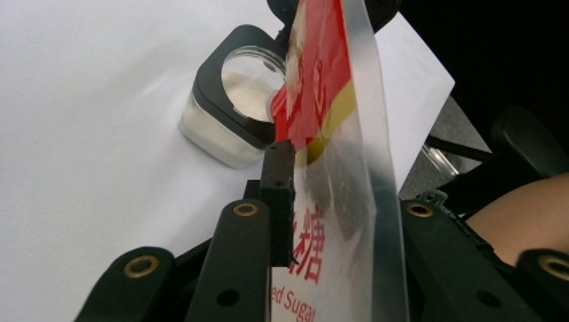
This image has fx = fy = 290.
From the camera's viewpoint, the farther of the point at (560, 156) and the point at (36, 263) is the point at (560, 156).
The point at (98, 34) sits 23.6 cm from the camera.
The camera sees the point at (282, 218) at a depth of 8.4 cm.
